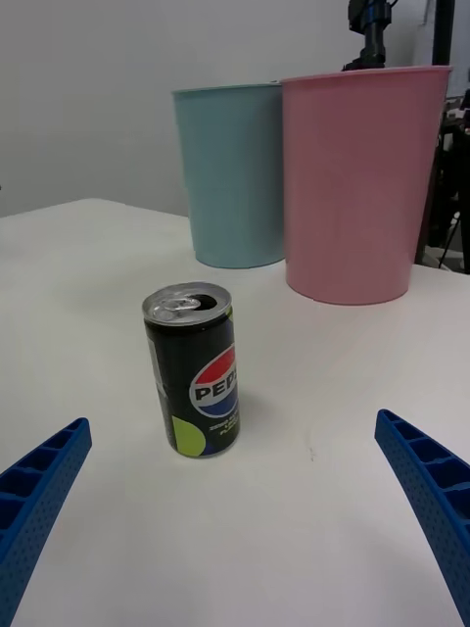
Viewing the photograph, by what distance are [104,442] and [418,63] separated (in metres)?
3.487

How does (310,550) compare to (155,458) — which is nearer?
(310,550)

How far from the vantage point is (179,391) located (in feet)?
0.745

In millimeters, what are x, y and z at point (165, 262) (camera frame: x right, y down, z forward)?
(-97, -82, 579)

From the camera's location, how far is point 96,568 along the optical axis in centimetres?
19.4

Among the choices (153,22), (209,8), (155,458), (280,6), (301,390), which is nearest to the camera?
(155,458)

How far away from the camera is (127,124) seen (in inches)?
62.41

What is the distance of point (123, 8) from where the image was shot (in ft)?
4.702

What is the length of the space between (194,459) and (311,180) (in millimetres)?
283

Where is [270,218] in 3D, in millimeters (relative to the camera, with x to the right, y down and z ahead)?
(53, -130, 513)

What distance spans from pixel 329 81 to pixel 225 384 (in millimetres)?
273

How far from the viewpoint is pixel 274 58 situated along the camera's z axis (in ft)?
6.839

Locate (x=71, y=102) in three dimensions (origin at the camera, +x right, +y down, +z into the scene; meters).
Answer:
(-0.583, -0.786, 1.397)

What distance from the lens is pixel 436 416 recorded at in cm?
27.3

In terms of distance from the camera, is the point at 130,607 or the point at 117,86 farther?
the point at 117,86

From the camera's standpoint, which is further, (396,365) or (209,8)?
(209,8)

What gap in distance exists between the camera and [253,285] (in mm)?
486

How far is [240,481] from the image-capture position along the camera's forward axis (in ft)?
0.774

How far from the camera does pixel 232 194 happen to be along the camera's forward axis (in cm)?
48.9

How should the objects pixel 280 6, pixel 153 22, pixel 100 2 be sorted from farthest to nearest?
pixel 280 6
pixel 153 22
pixel 100 2

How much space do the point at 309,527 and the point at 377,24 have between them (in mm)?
756

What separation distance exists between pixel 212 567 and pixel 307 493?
0.223 feet

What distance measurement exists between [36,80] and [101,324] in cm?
130.1
